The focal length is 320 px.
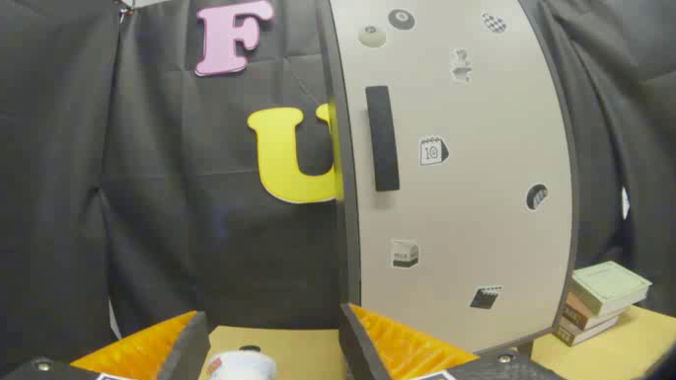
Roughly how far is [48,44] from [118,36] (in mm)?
408

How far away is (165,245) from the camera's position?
0.90m

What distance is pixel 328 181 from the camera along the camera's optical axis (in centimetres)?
92.3

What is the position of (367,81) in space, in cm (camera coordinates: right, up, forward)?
(4.6, 16.8, 41.3)

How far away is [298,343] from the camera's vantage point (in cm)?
80.2

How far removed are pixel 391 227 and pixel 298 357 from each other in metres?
0.56

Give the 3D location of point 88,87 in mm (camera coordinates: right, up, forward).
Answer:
(-843, 385, 774)

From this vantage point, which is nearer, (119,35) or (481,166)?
(481,166)

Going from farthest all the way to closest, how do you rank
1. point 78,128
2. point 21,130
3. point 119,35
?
point 119,35
point 78,128
point 21,130

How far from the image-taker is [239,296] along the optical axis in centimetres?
93.9

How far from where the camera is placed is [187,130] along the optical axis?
0.91 metres

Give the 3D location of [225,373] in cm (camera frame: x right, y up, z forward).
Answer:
(-18.4, -40.3, 47.7)

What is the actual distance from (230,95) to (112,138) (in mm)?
458

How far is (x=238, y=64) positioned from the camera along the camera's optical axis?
3.103 ft

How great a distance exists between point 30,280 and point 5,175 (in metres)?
0.33

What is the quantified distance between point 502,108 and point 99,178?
113.8 cm

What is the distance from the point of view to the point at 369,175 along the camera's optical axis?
0.41m

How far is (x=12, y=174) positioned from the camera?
18.93 inches

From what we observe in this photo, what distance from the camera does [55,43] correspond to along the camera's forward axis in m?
0.58

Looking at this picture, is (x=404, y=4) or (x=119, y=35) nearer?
(x=404, y=4)

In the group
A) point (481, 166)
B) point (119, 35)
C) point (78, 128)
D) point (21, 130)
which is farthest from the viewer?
point (119, 35)

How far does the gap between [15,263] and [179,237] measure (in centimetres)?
53.4

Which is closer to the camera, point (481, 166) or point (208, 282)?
point (481, 166)
